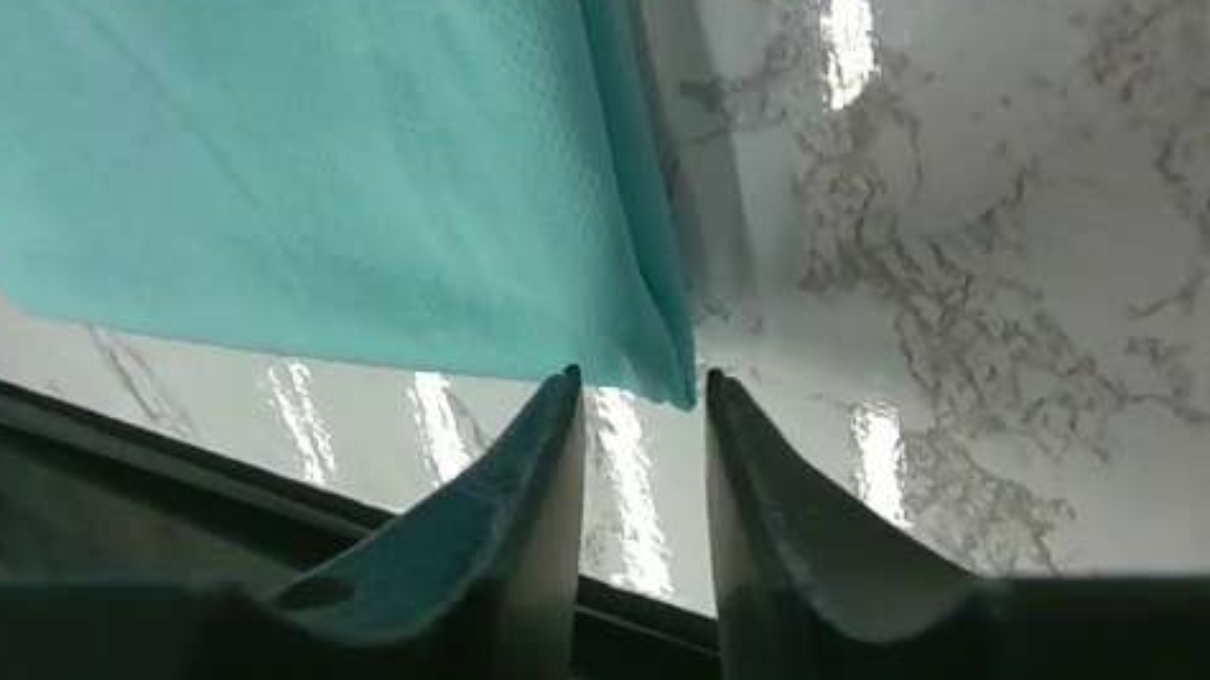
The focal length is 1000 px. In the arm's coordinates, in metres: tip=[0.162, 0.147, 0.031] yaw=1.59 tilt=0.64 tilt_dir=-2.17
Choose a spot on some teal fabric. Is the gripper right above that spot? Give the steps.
Teal fabric: at (238, 36)
Going straight down, the gripper lands at: (701, 336)
Offset right in the picture ≈ -0.091 m
Offset up in the picture ≈ 0.039 m
Picture right, in the arm's axes = (cos(yaw), sin(yaw)) = (cos(1.59), sin(1.59)) = (-0.019, 1.000)
Picture up, in the arm's axes = (-sin(yaw), cos(yaw)) = (-1.000, -0.019)
Move = offset right × picture right + offset up × picture up = -0.091 × (-0.019, 1.000) + 0.039 × (-1.000, -0.019) = (-0.037, -0.092) m
Target = tip + move = (0.162, 0.147) + (-0.037, -0.092) = (0.125, 0.055) m
Distance to move = √((-0.037)² + (-0.092)²) = 0.099 m
Lined up (within 0.02 m)? 0.099 ≥ 0.02, so no
